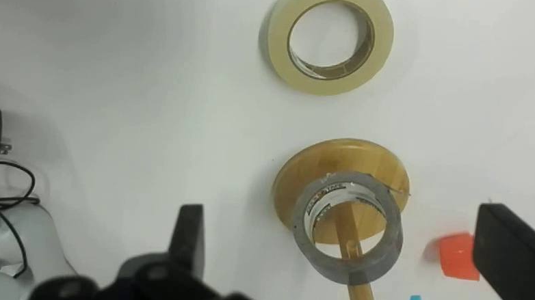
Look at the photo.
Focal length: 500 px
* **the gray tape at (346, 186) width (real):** 10.0 centimetres.
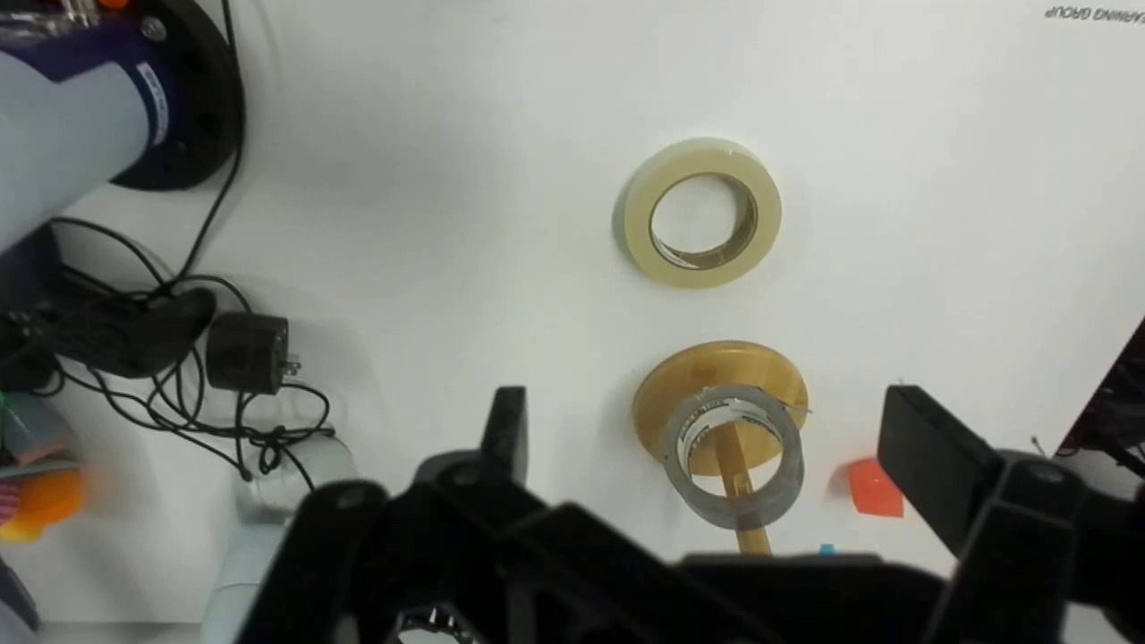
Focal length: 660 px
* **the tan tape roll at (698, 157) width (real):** 11.7 centimetres.
